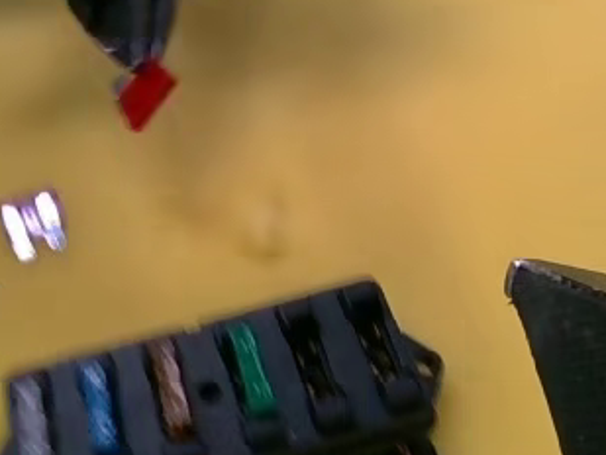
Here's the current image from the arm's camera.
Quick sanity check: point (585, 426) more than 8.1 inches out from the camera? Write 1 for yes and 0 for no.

0

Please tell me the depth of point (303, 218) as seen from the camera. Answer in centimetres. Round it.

23

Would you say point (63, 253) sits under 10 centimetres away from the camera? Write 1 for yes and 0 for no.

0

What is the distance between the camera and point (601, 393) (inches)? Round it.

3

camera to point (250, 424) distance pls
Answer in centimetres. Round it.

16

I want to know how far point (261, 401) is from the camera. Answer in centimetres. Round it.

16

